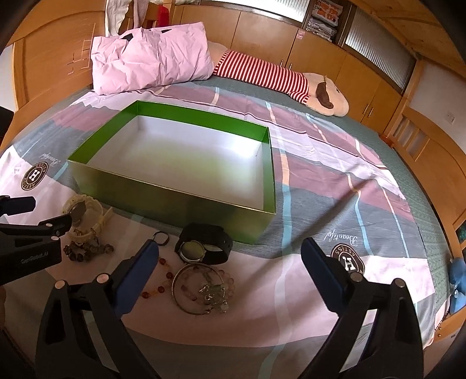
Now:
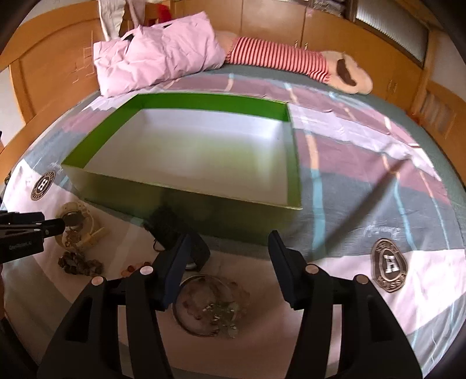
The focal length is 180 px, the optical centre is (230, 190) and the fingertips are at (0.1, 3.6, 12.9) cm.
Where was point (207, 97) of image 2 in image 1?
[200, 113]
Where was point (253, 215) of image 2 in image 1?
[236, 216]
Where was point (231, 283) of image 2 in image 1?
[219, 270]
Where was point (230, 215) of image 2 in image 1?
[217, 215]
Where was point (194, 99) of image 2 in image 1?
[187, 113]
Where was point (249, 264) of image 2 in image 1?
[232, 256]
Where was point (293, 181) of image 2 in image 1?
[268, 192]
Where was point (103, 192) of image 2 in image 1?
[105, 188]
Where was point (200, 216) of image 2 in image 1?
[191, 214]
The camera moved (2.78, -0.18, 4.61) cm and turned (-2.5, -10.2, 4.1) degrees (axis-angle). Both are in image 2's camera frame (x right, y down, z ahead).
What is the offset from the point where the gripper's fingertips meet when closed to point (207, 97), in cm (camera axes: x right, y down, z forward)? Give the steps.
Match in image 1: (200, 113)
Lens distortion: large, but it mostly cancels out here
Corrected for the turn = (200, 113) rotated by (2.5, 10.2, -4.1) degrees = (226, 106)
Disparity in x = 226 - 207 = 19 px
Pixels from centre = 226 - 230 = -4 px
Depth = (focal length * move right - pixels from centre * move ahead) / disparity = (180 * 2.78 - (-4) * 4.61) / 19 = (500.4 - (-18.44)) / 19 = 518.84 / 19 = 27.3 cm
Right of the camera ~ -3.8 cm
Down from the camera ~ -15.6 cm
Offset = (right, down, depth) - fingertips = (-3.8, -15.6, 27.3) - (0.1, 3.6, 12.9) = (-3.9, -19.2, 14.4) cm
Would closing now pinch that exact spot? no
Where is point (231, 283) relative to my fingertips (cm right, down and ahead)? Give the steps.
Match in image 1: (219, 270)
Lens distortion: small
Corrected for the turn = (219, 270) rotated by (2.5, 10.2, -4.1) degrees = (256, 261)
Disparity in x = 256 - 231 = 25 px
Pixels from centre = 256 - 230 = 26 px
Depth = (focal length * move right - pixels from centre * move ahead) / disparity = (180 * 2.78 - 26 * 4.61) / 25 = (500.4 - 119.86) / 25 = 380.54 / 25 = 15.2 cm
Right of the camera ~ 0.1 cm
Down from the camera ~ 8.8 cm
Offset = (right, down, depth) - fingertips = (0.1, 8.8, 15.2) - (0.1, 3.6, 12.9) = (0.0, 5.2, 2.3) cm
Would closing now pinch that exact spot? no
